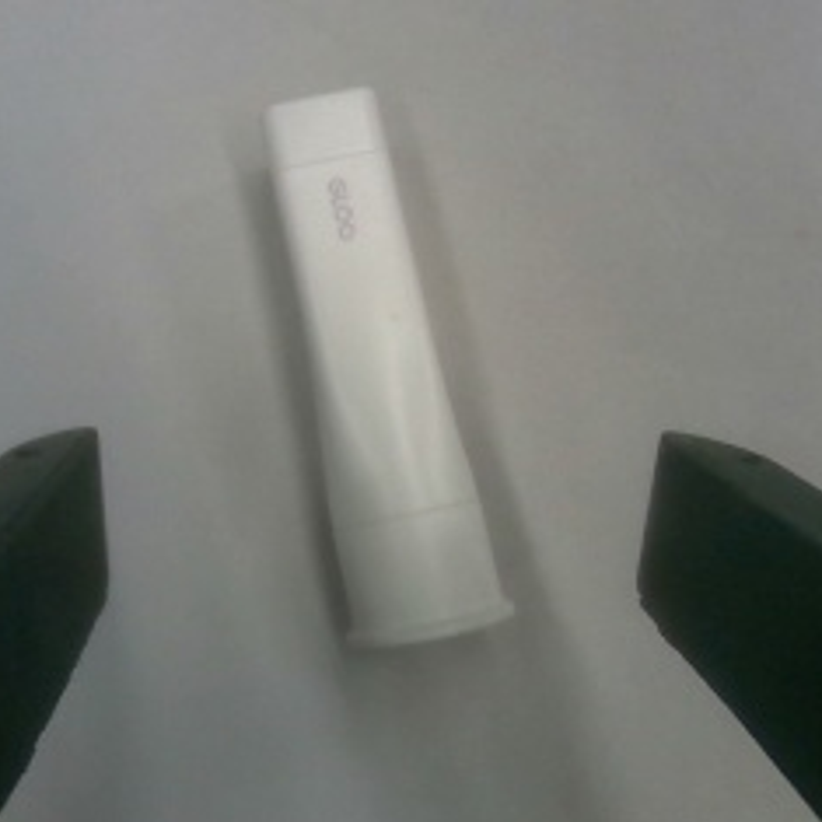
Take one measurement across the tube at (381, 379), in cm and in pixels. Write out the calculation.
Physical span ≈ 8.8 cm
Edge pixels: (325, 95), (433, 637)
Span in pixels = √((433 - 325)² + (637 - 95)²) = 553 px
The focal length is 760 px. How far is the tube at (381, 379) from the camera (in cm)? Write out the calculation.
Depth = focal length · physical span / span in pixels = 760 · 8.8 / 553 = 12.1 cm
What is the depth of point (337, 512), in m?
0.12
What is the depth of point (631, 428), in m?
0.14
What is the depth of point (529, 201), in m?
0.14
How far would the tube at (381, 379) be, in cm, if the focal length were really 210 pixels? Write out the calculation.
Depth = focal length · physical span / span in pixels = 210 · 8.8 / 553 = 3.3 cm
